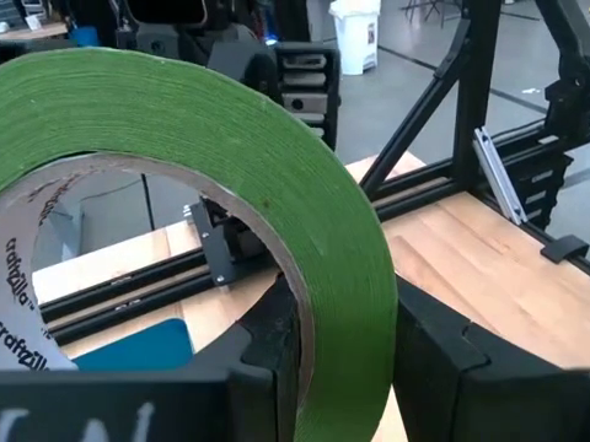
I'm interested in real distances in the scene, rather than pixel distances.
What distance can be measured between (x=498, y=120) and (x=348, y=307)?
9.539 ft

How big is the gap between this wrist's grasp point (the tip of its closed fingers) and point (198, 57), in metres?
0.17

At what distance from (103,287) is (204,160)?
1.781ft

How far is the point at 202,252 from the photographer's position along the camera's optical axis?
0.58 meters

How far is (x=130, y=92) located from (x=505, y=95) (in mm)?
3325

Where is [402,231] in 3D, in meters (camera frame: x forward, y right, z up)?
(0.584, 0.159, -0.015)

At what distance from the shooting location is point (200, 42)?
21.7cm

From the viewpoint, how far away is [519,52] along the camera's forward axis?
3.52 m

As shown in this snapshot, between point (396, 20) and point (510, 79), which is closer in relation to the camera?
point (510, 79)

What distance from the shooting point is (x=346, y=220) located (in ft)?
0.27

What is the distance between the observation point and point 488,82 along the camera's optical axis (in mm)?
533

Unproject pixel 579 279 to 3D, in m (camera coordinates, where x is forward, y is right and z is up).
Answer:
(0.465, 0.343, -0.070)

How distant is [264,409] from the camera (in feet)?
0.18

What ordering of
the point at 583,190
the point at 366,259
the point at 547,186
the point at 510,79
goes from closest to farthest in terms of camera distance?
the point at 366,259 → the point at 547,186 → the point at 583,190 → the point at 510,79

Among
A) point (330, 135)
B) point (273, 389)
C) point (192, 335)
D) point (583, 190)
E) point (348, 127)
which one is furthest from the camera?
point (348, 127)

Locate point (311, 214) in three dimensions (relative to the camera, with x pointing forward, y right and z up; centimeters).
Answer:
(8.1, 0.3, 0.1)

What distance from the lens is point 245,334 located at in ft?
0.23

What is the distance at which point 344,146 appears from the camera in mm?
2543

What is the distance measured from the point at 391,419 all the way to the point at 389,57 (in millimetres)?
4020

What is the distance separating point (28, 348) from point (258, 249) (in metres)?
0.45

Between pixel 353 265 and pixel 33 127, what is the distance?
69mm

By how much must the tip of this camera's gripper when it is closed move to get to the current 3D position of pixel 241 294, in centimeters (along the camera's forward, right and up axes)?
(42.5, -8.5, -7.8)

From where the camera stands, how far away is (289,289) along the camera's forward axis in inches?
3.61

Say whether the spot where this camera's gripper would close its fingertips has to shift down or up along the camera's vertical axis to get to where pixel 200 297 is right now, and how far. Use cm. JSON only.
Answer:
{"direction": "down", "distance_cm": 8.4}

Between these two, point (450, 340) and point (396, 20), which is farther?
point (396, 20)

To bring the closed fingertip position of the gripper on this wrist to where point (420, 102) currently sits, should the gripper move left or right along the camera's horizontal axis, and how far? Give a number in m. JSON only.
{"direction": "right", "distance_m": 0.155}

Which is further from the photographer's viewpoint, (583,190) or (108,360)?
(583,190)
